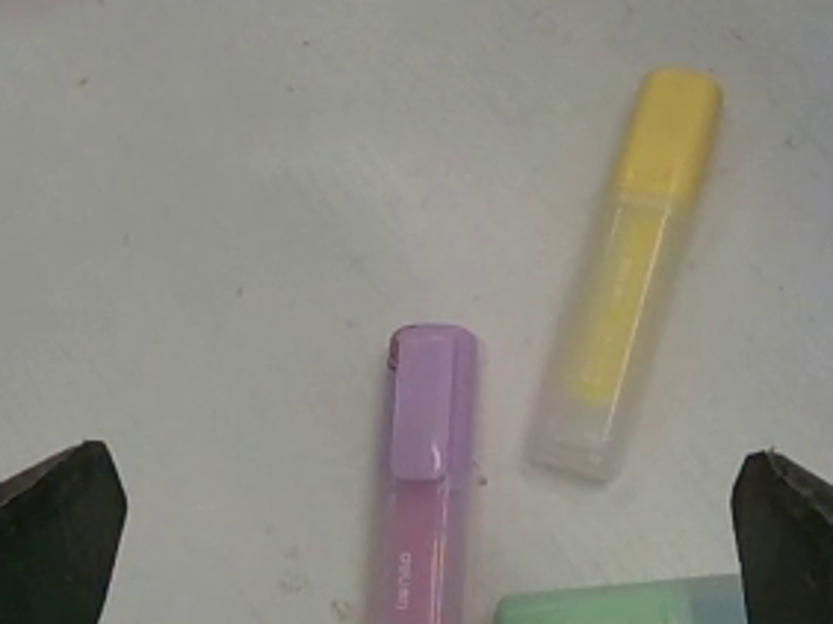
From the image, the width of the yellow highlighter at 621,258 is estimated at 0.021 meters.
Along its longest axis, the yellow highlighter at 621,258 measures 0.118 meters.
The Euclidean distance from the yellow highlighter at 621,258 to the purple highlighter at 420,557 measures 0.094 meters.
